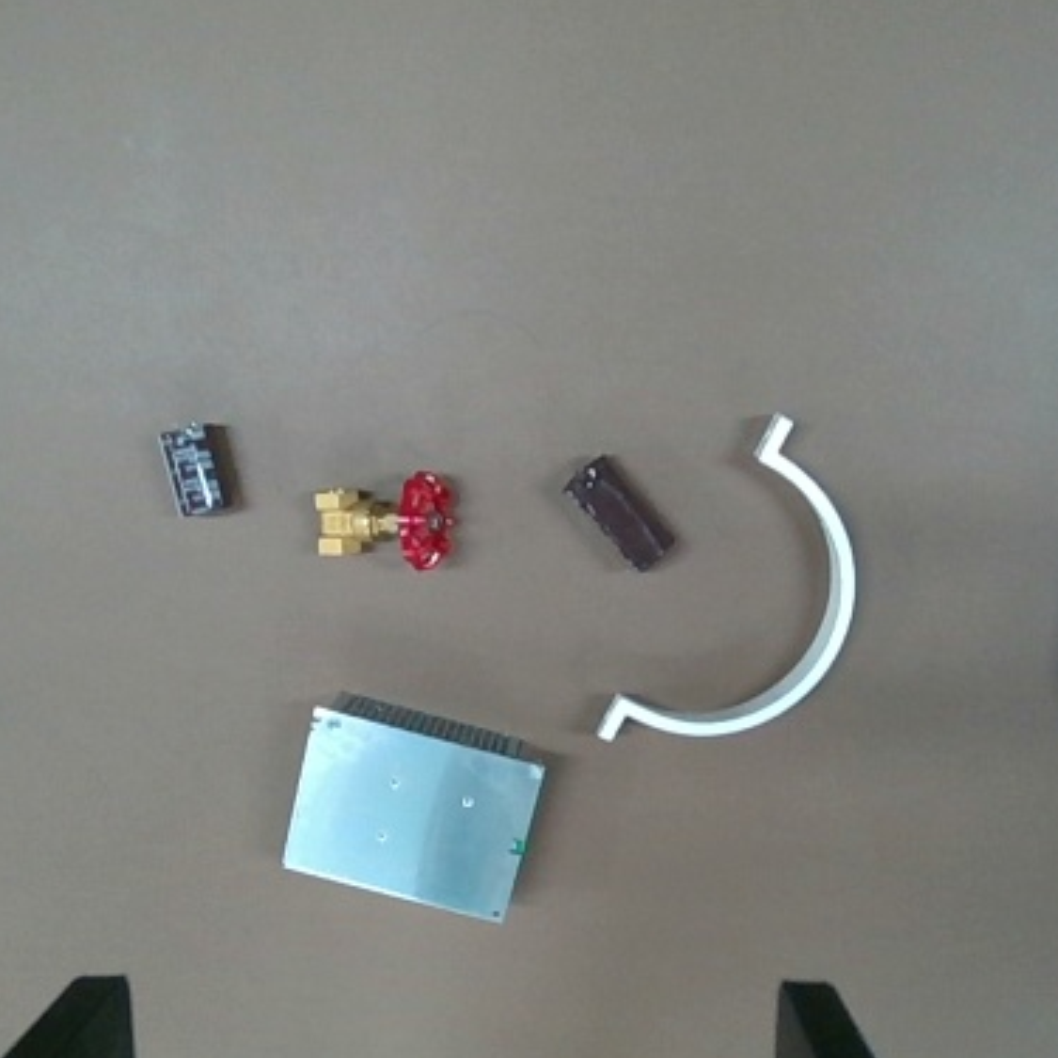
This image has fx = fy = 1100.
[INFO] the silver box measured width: 13.0cm.
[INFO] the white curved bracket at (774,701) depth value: 60.2cm.
